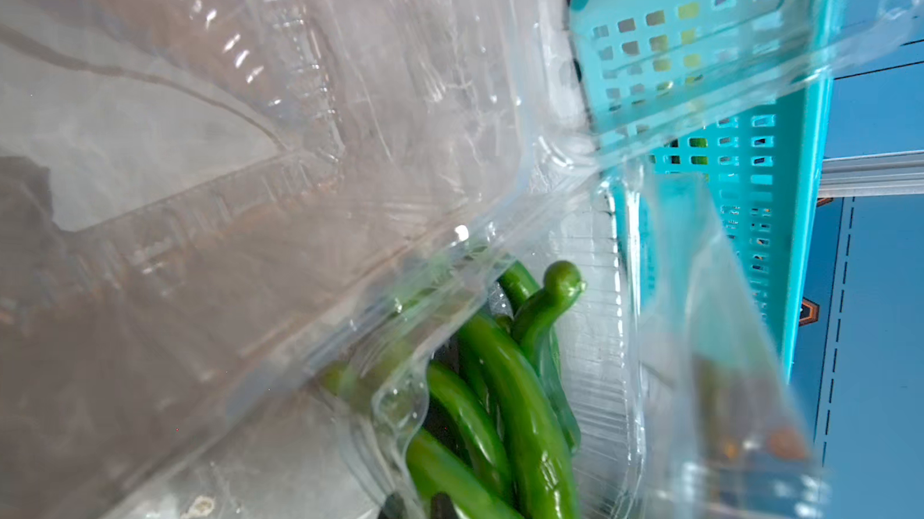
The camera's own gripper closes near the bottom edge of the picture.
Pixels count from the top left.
With 30cm more along my pointing direction, would I still be short of the teal basket seen at x=677, y=20?
A: Yes B: No
B: No
How far do I need to slide sideways to line up with the teal basket seen at x=677, y=20?
A: 12cm right B: 12cm left
A: 12cm right
From what the wrist cam shows, up or down to be dead-on the teal basket seen at x=677, y=20?
A: down B: up
B: up
